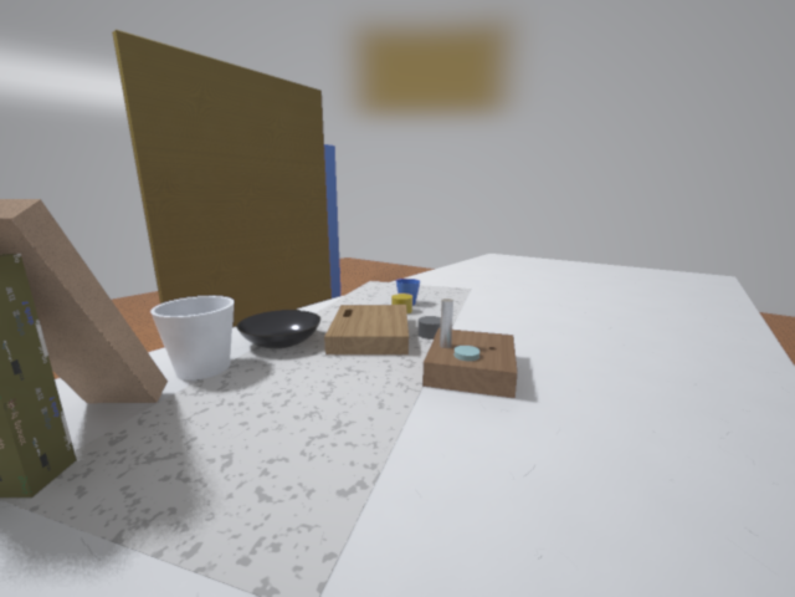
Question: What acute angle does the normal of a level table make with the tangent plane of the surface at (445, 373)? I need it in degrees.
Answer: 0

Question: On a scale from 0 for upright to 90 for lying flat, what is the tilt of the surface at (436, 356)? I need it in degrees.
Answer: 89

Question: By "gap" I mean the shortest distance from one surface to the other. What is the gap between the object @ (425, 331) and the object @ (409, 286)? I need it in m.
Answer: 0.122

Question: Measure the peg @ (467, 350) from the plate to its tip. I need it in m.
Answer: 0.006

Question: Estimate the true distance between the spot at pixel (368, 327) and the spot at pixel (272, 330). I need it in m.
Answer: 0.150

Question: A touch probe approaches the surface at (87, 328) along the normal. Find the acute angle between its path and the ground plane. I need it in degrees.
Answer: 27

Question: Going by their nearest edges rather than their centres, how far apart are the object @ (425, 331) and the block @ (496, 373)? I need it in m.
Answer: 0.031

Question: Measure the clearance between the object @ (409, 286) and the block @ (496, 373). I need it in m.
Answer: 0.190

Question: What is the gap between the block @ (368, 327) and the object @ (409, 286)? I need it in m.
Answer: 0.068

